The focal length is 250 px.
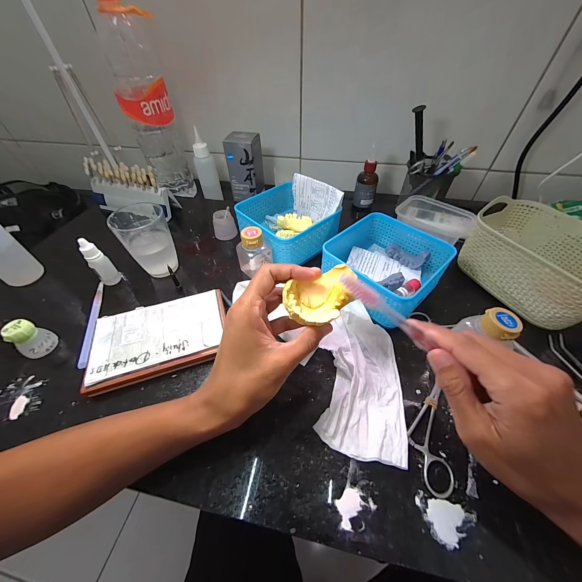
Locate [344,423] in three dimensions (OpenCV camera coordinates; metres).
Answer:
(0.052, 0.128, 0.239)

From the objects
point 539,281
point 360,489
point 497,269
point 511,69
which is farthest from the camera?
point 511,69

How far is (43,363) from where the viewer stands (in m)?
0.30

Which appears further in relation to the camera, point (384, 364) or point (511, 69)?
point (511, 69)

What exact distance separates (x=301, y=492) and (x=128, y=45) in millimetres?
647

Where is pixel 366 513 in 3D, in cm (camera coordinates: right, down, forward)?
(6.1, 18.1, 20.1)

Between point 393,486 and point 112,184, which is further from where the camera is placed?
point 112,184

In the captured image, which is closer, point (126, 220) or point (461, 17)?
point (126, 220)

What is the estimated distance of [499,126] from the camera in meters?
0.48

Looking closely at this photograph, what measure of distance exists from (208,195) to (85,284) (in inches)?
11.28

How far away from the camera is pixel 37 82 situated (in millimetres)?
744

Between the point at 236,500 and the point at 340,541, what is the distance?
88mm

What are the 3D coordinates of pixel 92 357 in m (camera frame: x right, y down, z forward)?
(-0.218, 0.073, 0.272)

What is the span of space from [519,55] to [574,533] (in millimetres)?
658

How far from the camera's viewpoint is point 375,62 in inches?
22.91

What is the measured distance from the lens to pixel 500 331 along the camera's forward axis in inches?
9.11

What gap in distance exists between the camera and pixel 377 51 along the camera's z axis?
56.7 centimetres

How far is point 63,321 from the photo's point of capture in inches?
15.09

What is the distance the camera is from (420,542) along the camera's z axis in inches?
7.47

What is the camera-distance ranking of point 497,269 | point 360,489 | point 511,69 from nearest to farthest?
point 360,489 → point 497,269 → point 511,69

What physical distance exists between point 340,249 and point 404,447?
0.822 ft

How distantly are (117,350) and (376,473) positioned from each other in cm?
29.1

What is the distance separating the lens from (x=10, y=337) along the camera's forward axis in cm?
26.7
